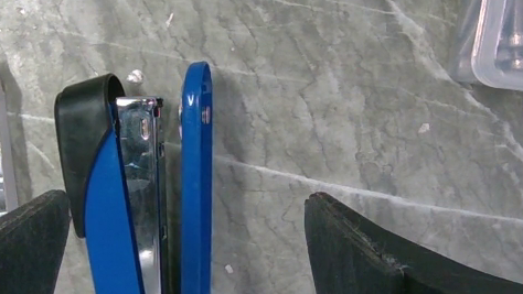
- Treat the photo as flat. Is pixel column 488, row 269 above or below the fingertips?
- below
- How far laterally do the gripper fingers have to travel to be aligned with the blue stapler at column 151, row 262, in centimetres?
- left by 1.6 centimetres
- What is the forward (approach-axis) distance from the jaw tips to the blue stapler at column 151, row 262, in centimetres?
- ~0.8 centimetres
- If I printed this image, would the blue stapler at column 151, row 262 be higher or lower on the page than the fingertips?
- lower
